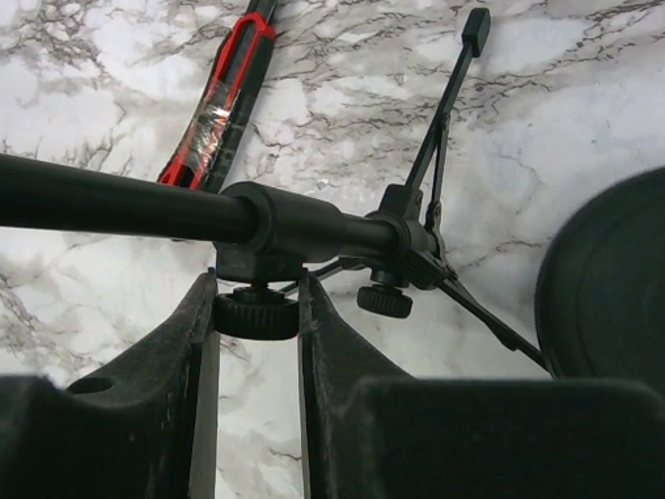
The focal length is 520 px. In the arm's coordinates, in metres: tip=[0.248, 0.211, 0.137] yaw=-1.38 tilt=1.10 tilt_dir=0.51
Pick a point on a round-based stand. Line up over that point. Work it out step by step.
Round-based stand: at (618, 277)
Where the gripper would land: (357, 289)
Error right in the image ≈ 0.090 m
Error up in the image ≈ 0.003 m
Image right, in the arm's axes = (cos(yaw), sin(yaw)) = (cos(-1.38), sin(-1.38)) = (0.190, -0.982)
Image up, in the arm's axes = (-sin(yaw), cos(yaw)) = (0.982, 0.190)
Move = error right × image right + error up × image up = 0.090 × (0.190, -0.982) + 0.003 × (0.982, 0.190) = (0.020, -0.088) m
Goal = tip + move = (0.248, 0.211) + (0.020, -0.088) = (0.268, 0.123) m
Length of the move = √(0.020² + (-0.088)²) = 0.090 m
Lined up already (within 0.02 m)? 0.090 ≥ 0.02, so no
